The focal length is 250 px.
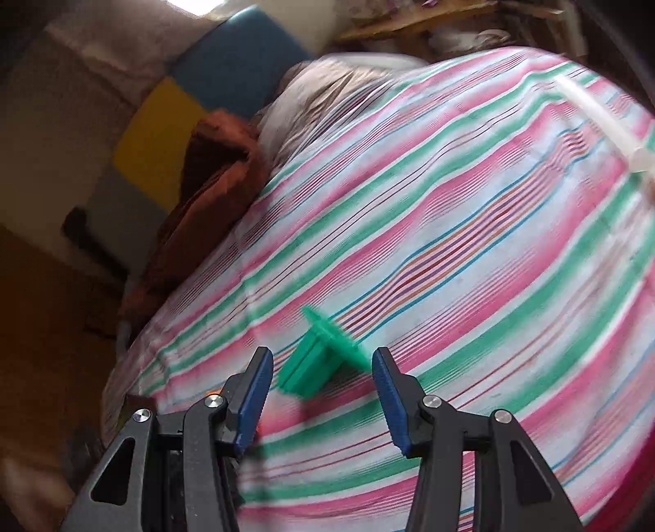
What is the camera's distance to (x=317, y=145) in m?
0.325

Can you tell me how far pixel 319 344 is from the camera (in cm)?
16.2

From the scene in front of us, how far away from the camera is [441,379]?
0.139m

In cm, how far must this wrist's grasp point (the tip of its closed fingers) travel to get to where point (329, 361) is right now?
4.3

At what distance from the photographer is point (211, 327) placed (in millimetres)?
298

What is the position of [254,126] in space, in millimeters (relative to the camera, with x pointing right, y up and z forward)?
(-171, 403, 527)

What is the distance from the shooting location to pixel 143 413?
0.064 m

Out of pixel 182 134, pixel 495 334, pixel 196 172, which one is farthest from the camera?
pixel 182 134

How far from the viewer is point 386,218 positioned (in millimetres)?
211

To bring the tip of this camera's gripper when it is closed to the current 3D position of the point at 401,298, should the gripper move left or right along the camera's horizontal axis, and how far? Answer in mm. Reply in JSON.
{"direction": "right", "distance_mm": 57}

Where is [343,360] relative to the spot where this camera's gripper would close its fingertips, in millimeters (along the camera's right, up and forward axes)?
(14, -17, 47)

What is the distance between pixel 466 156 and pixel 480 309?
145 mm

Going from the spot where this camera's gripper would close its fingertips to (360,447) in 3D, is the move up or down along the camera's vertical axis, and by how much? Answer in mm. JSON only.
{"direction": "down", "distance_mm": 76}

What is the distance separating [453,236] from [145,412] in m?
0.210

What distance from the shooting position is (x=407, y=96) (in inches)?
9.98

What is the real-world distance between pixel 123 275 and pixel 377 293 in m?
1.309

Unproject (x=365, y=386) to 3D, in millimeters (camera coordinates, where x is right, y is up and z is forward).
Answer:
(31, -72, 167)

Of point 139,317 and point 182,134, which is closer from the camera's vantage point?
point 139,317

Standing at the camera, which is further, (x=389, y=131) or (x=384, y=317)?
(x=389, y=131)

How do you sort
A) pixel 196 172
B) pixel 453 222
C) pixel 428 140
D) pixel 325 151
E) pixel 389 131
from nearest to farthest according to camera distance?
1. pixel 453 222
2. pixel 428 140
3. pixel 389 131
4. pixel 325 151
5. pixel 196 172

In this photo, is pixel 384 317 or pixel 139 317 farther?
pixel 139 317

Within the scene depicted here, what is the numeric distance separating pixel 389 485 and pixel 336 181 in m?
0.289

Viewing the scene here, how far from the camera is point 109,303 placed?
1.125m

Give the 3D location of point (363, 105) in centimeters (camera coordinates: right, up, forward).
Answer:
(6.2, 26.8, 30.1)

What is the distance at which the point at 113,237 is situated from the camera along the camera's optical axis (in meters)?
0.787

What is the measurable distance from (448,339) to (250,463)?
0.205 metres

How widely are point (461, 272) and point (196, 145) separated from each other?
0.497 meters
